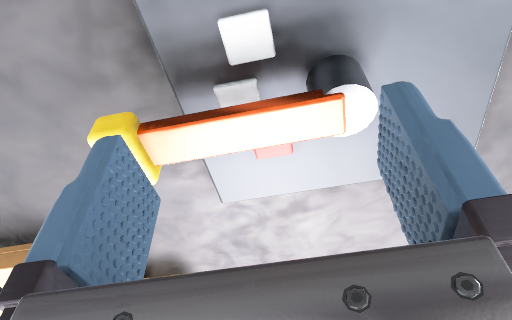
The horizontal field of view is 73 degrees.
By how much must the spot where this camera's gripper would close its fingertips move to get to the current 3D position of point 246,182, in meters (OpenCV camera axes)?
(-0.006, 0.018, 0.088)

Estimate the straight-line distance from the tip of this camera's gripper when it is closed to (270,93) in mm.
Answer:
53

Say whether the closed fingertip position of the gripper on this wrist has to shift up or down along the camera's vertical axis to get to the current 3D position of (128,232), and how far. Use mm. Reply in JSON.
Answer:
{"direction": "down", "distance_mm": 28}

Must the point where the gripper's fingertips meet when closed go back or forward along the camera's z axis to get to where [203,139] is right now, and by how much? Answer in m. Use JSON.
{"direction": "forward", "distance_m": 0.026}

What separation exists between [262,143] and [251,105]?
1.9 centimetres

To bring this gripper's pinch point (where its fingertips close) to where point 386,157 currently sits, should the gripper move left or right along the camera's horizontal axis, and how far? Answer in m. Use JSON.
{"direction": "right", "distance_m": 0.046}

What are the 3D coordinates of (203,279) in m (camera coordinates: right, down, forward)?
(-0.010, 0.023, 0.068)

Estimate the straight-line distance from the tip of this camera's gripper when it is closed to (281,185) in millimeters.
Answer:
95

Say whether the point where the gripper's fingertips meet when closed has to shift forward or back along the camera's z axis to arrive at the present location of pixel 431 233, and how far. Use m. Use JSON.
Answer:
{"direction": "back", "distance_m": 0.045}

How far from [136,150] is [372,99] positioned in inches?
4.12

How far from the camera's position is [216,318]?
0.06 m

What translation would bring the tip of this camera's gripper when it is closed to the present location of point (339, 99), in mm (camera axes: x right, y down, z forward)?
(35, -21, 12)

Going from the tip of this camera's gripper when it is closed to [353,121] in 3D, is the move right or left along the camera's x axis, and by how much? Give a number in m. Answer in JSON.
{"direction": "right", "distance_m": 0.043}

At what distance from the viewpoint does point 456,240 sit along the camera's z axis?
63mm

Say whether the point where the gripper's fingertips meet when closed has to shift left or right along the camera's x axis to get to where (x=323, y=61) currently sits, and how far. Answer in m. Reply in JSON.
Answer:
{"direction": "right", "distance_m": 0.031}

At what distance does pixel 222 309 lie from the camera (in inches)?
2.47

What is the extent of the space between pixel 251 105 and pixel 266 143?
1.9cm

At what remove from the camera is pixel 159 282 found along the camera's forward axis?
69 mm

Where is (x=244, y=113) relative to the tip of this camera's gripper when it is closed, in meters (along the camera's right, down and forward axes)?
(-0.005, -0.016, 0.017)

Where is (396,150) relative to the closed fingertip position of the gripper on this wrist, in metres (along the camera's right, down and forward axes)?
(0.043, 0.001, -0.026)
